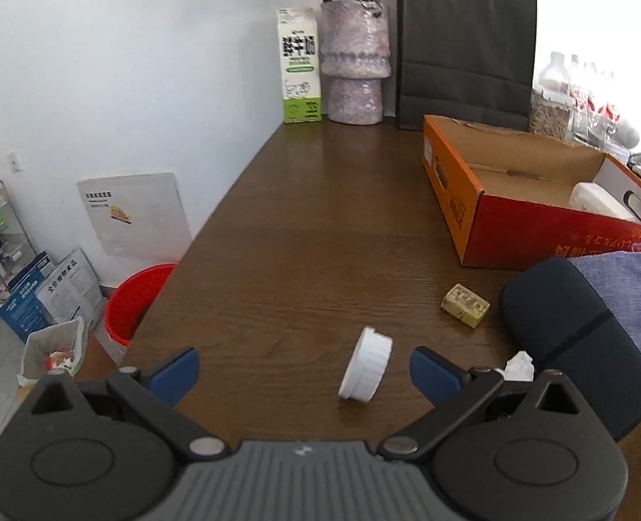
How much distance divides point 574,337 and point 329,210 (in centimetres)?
25.9

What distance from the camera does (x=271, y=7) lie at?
54.0 cm

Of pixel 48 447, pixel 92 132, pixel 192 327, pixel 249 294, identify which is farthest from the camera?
pixel 92 132

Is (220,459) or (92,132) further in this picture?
(92,132)

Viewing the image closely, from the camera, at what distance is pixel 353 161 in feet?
1.474

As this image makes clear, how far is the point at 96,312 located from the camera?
115.8 cm

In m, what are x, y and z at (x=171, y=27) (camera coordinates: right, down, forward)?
(-0.338, -0.548, 0.572)

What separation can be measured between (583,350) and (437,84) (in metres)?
0.521

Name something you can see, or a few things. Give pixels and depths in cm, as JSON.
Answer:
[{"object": "small tan block", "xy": [465, 304], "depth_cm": 22.1}, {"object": "white round lid", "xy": [365, 370], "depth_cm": 15.8}]

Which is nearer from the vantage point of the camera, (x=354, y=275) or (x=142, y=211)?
(x=354, y=275)

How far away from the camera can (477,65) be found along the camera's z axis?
0.473 meters

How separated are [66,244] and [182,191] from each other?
0.715 m

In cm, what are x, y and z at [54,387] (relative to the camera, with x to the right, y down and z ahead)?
(-7.5, 3.6, 6.6)

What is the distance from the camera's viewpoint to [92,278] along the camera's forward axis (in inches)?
45.21

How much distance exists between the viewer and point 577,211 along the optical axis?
210 mm

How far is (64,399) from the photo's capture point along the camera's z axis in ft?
0.217

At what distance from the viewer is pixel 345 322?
23.0cm

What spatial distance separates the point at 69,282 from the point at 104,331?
0.249 m
